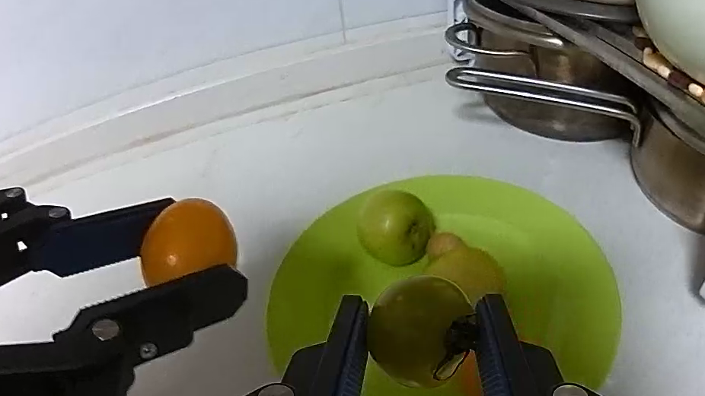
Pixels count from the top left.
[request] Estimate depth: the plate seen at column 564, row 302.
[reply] 28.0cm from the camera.
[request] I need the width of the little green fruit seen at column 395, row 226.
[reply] About 4.7cm, judging by the image.
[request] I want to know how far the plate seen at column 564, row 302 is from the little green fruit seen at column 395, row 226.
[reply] 11.7cm
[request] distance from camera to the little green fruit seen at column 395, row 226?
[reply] 29.4cm or so.
